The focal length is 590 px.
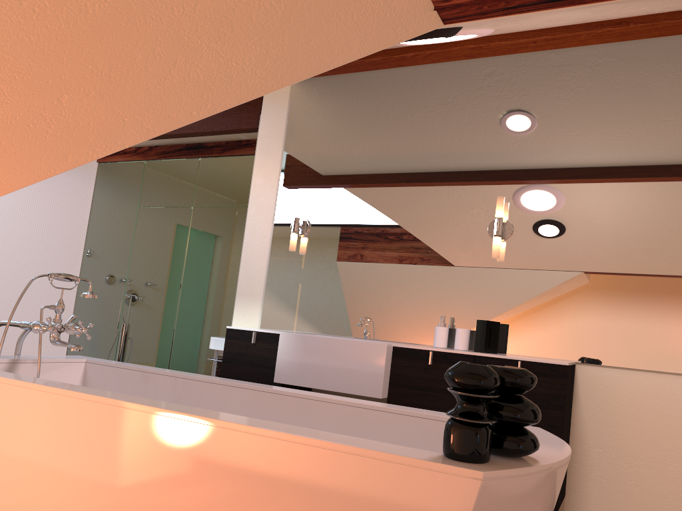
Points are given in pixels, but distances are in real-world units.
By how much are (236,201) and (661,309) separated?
362 centimetres

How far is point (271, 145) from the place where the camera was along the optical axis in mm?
3947

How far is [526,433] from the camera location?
133cm

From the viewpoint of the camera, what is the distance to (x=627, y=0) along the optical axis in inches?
55.0

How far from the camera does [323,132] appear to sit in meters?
3.77

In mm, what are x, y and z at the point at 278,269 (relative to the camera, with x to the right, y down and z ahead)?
(-395, -59, 3743)

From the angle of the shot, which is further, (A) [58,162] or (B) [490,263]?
(B) [490,263]

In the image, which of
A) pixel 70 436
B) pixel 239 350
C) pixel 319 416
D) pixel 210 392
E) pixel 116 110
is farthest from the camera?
pixel 239 350

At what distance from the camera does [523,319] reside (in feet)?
9.99

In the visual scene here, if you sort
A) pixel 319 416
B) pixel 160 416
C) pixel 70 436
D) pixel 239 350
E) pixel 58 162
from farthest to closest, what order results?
pixel 239 350, pixel 319 416, pixel 70 436, pixel 160 416, pixel 58 162

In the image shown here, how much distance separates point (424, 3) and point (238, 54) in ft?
1.25

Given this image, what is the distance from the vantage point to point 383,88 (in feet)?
11.9

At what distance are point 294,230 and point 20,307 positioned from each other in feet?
10.9

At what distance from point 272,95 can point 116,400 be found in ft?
9.49

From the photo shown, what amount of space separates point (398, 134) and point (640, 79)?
130 cm

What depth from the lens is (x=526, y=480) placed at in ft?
4.13

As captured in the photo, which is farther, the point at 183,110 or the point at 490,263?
the point at 490,263

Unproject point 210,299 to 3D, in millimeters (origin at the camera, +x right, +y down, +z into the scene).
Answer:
(-1162, 179, 5268)

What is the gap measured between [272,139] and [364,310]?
137 cm

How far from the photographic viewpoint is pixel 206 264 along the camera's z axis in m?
5.35

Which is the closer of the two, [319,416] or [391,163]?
[319,416]

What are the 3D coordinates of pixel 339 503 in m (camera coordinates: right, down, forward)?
(0.00, 0.49, 1.30)

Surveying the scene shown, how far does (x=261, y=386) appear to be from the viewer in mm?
2238
